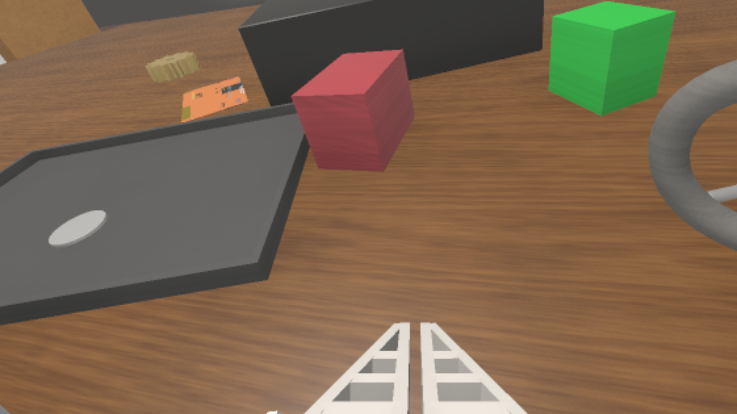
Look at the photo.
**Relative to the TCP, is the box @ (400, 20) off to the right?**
No

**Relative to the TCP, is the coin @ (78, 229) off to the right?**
No

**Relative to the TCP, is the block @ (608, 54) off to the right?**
Yes

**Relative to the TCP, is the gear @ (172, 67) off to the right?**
No

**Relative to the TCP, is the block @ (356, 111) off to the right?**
No

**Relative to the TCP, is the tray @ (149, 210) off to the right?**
No

